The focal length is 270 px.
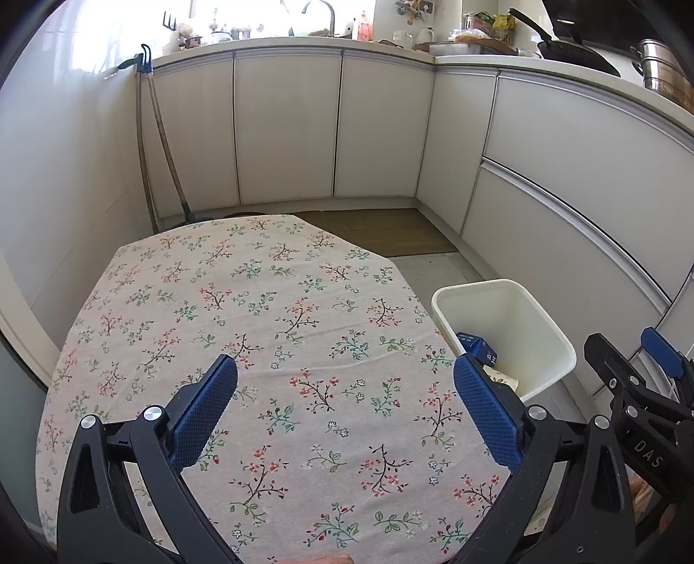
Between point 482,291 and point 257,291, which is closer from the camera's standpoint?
point 257,291

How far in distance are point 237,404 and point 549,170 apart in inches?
31.75

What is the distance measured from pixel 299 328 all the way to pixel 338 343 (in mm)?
55

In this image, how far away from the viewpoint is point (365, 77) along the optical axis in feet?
2.645

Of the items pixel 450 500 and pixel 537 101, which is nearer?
pixel 450 500

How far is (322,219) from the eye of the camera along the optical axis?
44.45 inches

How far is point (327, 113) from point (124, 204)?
814 mm

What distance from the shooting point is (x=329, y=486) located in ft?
0.636

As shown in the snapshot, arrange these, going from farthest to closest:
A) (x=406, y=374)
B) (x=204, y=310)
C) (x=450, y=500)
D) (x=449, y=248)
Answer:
(x=449, y=248) → (x=204, y=310) → (x=406, y=374) → (x=450, y=500)

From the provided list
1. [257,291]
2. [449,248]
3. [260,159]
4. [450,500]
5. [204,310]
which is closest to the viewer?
[450,500]

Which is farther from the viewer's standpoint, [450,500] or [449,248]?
[449,248]

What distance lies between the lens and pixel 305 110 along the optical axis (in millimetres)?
849

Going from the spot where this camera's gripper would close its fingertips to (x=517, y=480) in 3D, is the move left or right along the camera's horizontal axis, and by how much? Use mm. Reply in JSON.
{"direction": "right", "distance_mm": 38}

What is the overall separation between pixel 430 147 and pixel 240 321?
1.064m

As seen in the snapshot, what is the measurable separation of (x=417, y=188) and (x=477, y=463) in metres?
1.191

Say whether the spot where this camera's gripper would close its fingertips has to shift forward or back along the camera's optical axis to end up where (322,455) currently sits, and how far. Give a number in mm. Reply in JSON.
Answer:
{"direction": "forward", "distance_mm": 88}

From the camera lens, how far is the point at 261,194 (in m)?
1.029

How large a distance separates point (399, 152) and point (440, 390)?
104.9 centimetres

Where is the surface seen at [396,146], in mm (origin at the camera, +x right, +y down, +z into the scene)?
(212, -589, 1035)

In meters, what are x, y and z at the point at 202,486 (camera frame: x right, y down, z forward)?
(-0.139, 0.195, 0.173)

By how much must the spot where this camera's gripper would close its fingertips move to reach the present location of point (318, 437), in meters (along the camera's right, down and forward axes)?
(-0.028, 0.117, 0.103)

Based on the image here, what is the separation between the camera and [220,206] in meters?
1.008

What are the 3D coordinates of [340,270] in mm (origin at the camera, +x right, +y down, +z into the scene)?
(-11, -22, 445)

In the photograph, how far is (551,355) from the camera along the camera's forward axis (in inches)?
14.24

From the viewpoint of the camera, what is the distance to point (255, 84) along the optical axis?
2.396 feet

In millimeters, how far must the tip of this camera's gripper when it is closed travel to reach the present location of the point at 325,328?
219

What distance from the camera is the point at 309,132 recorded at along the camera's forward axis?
0.915 m
